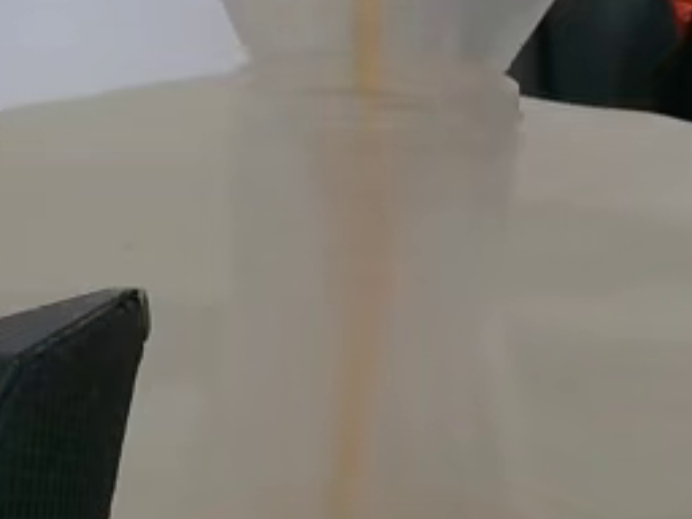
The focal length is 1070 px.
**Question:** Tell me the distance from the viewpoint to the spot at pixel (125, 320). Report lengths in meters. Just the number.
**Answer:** 0.099

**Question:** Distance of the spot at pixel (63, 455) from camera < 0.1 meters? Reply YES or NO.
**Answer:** YES

